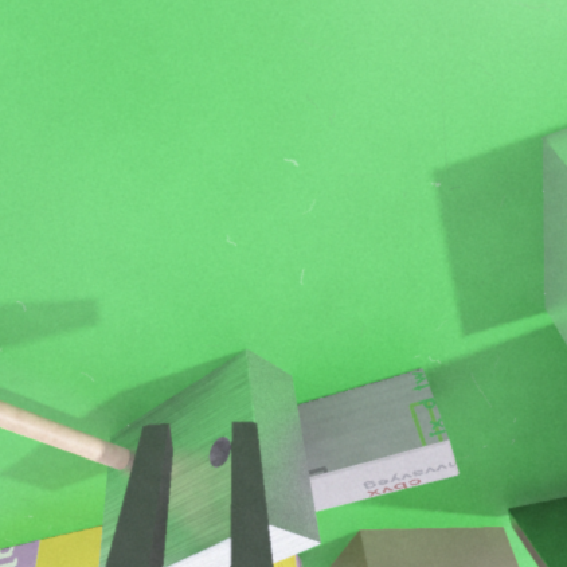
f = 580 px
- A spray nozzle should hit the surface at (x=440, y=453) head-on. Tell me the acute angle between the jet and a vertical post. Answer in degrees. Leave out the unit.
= 1
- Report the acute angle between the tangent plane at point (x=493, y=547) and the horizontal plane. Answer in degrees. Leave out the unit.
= 90
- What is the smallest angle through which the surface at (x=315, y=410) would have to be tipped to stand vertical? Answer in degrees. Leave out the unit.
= 0
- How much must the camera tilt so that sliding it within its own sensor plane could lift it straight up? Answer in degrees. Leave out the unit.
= 43
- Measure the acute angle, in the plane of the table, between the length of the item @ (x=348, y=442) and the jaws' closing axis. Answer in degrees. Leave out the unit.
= 21
